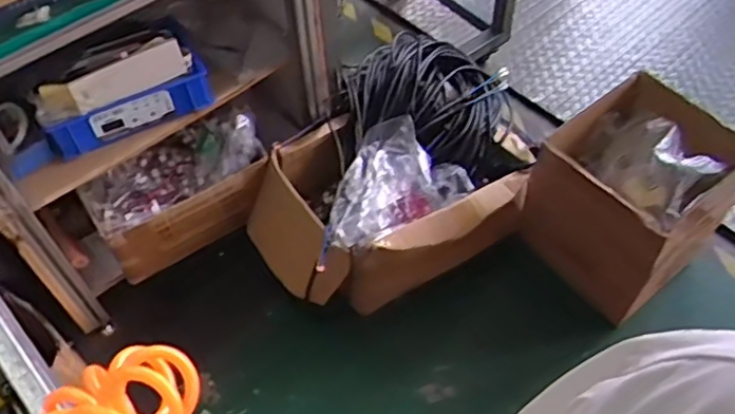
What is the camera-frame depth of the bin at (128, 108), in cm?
133.8
